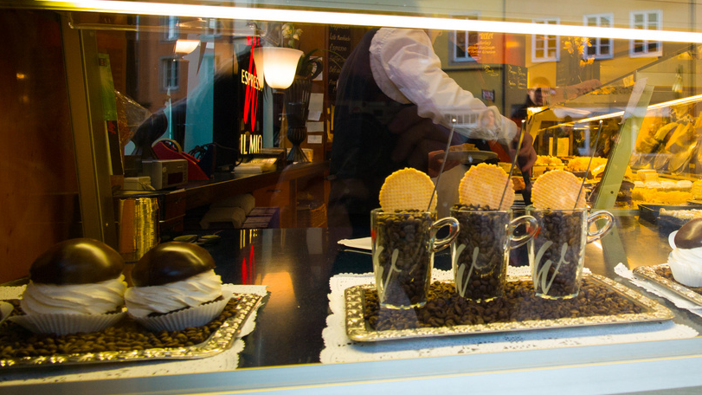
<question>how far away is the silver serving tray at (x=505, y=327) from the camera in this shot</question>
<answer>508 mm</answer>
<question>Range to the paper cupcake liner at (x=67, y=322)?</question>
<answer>474 mm</answer>
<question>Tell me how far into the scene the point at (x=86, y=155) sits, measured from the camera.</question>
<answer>703 mm</answer>
